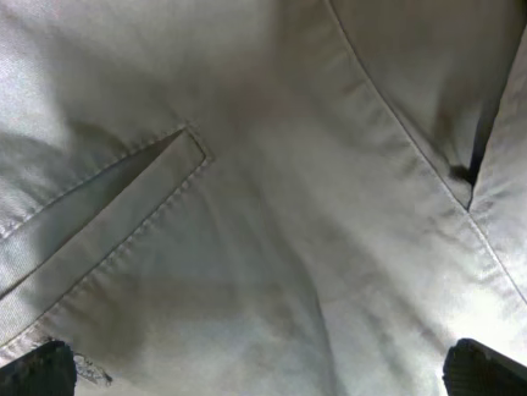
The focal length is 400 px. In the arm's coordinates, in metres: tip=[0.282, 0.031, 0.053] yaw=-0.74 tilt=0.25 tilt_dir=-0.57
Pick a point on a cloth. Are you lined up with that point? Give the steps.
Cloth: pixel (256, 193)
Where the gripper would land: (217, 237)
Error right in the picture ≈ 0.016 m
Error up in the picture ≈ 0.018 m
Picture right, in the arm's axes = (cos(yaw), sin(yaw)) = (cos(-0.74), sin(-0.74)) = (0.738, -0.674)
Picture up, in the arm's axes = (-sin(yaw), cos(yaw)) = (0.674, 0.738)
Move = error right × picture right + error up × picture up = 0.016 × (0.738, -0.674) + 0.018 × (0.674, 0.738) = (0.024, 0.002) m
Goal = tip + move = (0.282, 0.031) + (0.024, 0.002) = (0.306, 0.033) m
Length of the move = √(0.024² + 0.002²) = 0.024 m
Lined up (within 0.02 m)? 0.024 ≥ 0.02, so no
